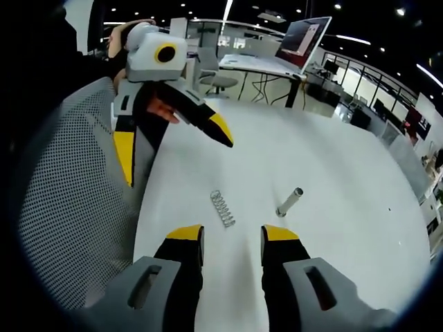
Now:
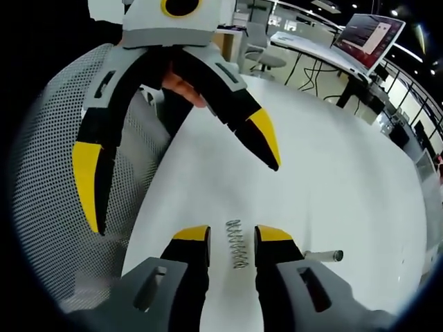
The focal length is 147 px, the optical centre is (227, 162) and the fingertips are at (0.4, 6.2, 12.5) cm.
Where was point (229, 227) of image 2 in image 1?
[213, 199]
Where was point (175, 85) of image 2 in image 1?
[157, 109]
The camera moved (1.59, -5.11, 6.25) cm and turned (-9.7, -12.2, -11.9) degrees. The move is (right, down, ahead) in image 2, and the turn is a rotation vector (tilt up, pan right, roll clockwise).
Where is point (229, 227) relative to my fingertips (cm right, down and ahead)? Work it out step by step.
Match in image 1: (213, 199)
Lens distortion: small
With the camera's turn undone = (213, 199) rotated by (9.7, 12.2, 11.9) degrees = (240, 173)
Parallax in y = 173 − 227 = -54 px
Pixels from centre = 173 − 162 = 11 px
Depth = (focal length × move down − pixels from centre × move ahead) ÷ parallax = (147 × (-5.11) − 11 × 6.25) ÷ (-54) = (-751.17 − 68.75) ÷ (-54) = -819.92 ÷ (-54) = 15.2 cm
Right of the camera ≈ 0.2 cm
Down from the camera ≈ 7.2 cm
From the fingertips = (right, down, depth) − fingertips = (0.2, 7.2, 15.2) − (0.4, 6.2, 12.5) = (-0.2, 1.0, 2.7) cm
If I closed now, would that point be between the fingertips? no
